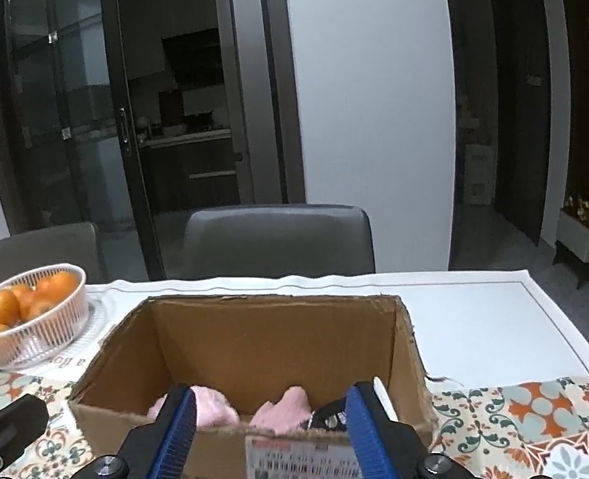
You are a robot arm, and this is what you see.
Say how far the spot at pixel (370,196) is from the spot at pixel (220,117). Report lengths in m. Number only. 2.51
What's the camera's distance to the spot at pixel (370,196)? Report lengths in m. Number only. 1.42
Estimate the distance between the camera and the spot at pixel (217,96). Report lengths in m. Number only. 3.45
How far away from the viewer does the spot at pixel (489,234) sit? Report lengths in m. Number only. 2.66
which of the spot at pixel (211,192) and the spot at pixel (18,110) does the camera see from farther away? spot at pixel (211,192)
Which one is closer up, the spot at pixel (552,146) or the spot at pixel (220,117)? spot at pixel (552,146)
